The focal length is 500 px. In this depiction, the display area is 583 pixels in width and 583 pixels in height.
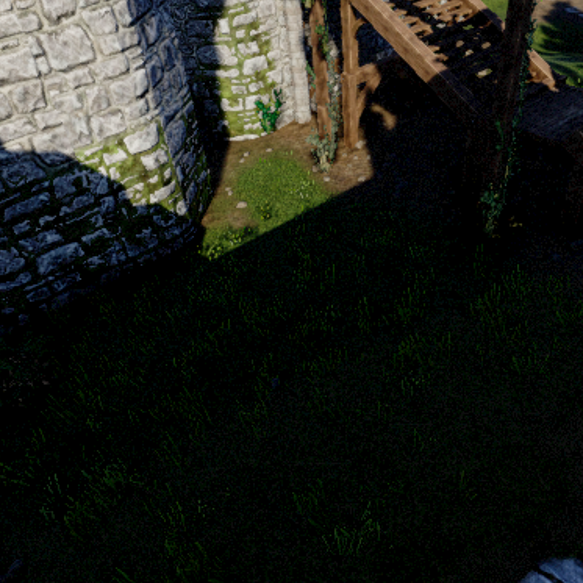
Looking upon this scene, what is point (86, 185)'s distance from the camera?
37.7 feet

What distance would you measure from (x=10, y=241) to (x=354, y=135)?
36.2 ft

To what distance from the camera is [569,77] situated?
635 inches

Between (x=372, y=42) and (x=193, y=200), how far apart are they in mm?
10884

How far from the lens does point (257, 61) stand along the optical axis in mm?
16808

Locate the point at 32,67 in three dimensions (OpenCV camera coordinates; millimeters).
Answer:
(-5214, -4523, 9541)

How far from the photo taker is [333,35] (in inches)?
710

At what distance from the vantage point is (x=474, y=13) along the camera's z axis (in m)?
14.2

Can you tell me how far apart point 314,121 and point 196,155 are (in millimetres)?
6309

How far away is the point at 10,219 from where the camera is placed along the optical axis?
35.7 feet

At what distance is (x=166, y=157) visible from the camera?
12.5 meters

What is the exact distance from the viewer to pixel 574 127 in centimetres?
1170

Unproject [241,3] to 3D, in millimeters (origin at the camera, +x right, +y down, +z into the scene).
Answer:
(-1643, -9387, 15417)

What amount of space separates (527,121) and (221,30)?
10.1 metres

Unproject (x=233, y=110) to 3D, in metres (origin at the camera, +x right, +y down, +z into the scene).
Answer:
(-2.16, -6.77, 17.86)

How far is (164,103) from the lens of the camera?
12.1m
